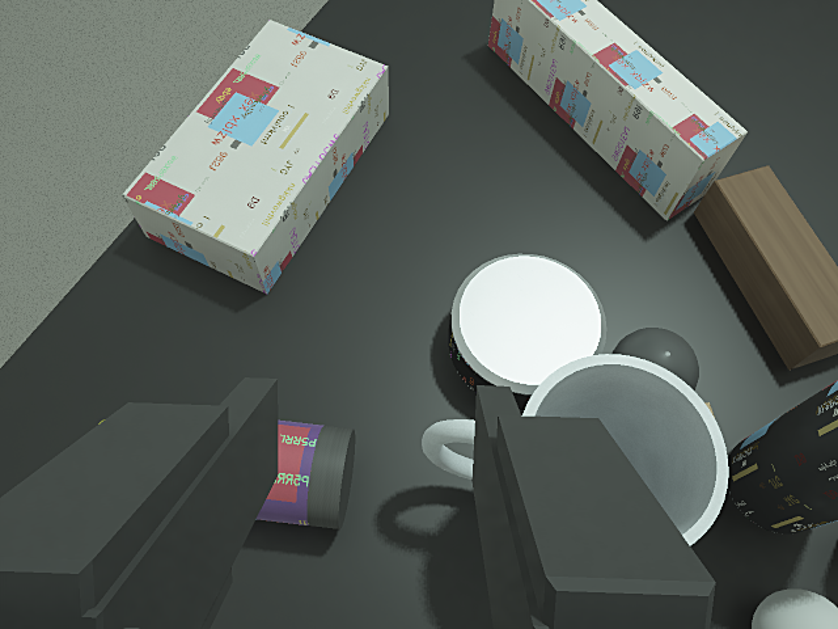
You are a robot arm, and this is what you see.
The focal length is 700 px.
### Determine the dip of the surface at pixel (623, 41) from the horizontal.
~0 degrees.

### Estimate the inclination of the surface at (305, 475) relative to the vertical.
~76 degrees.

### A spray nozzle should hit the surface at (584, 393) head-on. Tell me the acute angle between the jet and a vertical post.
~88 degrees.

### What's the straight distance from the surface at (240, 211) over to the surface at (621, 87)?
~0.236 metres.

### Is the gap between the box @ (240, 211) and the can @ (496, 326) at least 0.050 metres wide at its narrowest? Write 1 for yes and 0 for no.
1

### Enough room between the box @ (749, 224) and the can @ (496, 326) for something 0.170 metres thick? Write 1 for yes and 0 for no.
0

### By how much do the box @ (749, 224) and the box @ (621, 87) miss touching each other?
~0.005 metres.

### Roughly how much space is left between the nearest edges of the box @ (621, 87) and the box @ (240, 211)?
~0.096 metres.

